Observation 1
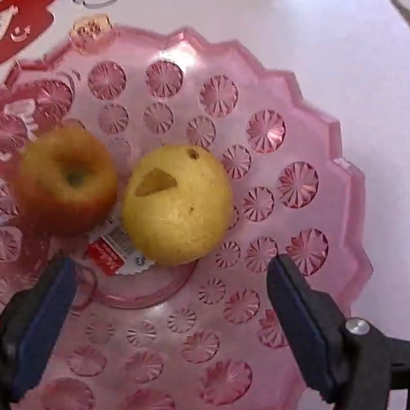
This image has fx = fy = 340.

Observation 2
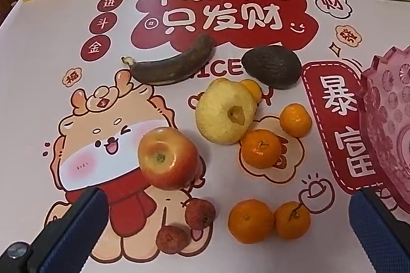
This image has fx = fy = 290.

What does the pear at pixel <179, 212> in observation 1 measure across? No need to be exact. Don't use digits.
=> Seven centimetres
